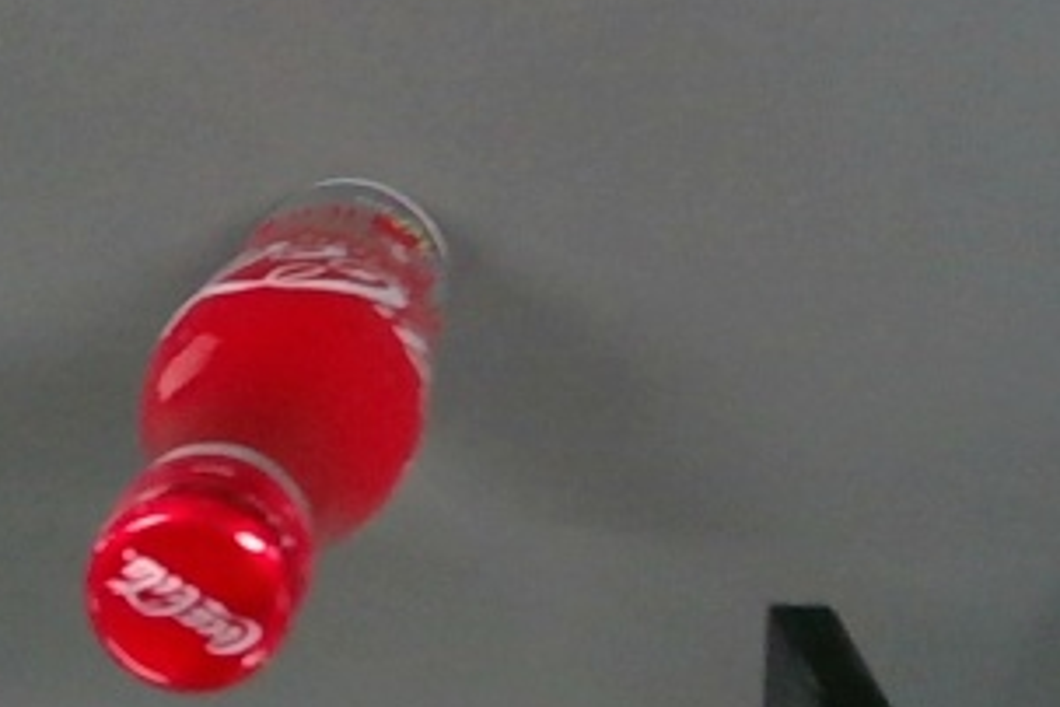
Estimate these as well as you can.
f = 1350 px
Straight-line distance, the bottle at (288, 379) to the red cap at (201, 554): 5 cm.
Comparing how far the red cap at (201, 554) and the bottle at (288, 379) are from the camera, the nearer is the red cap.
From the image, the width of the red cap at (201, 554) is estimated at 3 cm.
